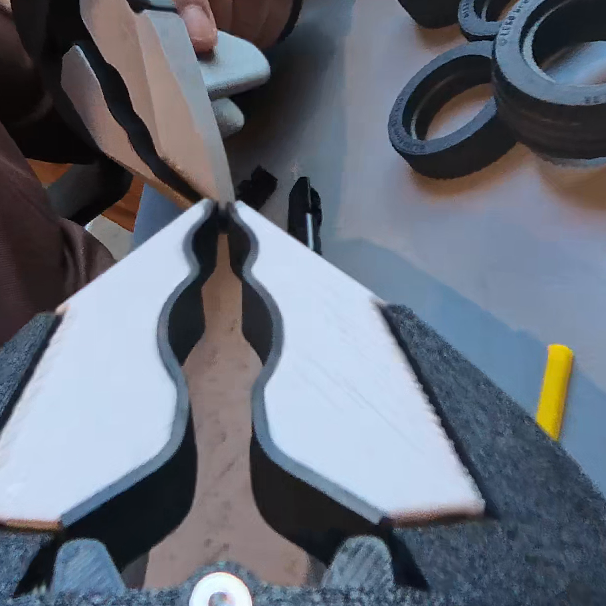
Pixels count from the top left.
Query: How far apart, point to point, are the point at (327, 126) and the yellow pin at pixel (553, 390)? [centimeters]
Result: Approximately 14.6cm.
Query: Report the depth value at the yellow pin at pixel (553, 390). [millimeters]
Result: Approximately 130mm.
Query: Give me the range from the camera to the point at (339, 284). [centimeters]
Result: Approximately 10.5cm.
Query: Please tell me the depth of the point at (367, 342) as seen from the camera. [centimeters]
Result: Approximately 9.3cm.
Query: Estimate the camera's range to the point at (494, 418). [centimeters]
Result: Approximately 8.2cm.
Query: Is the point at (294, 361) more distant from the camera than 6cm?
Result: Yes.
